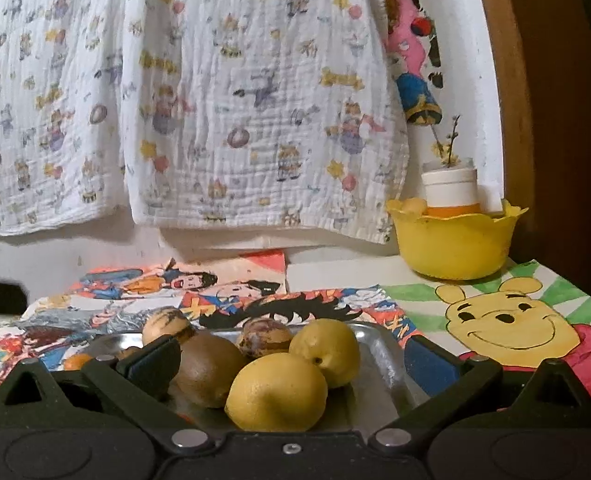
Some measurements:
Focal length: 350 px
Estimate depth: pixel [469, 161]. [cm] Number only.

43.3

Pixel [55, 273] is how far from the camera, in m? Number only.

0.608

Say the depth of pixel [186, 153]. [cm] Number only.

53.2

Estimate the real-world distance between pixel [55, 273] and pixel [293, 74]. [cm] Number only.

61.3

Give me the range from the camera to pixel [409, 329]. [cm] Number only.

31.1

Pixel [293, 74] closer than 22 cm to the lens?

nope

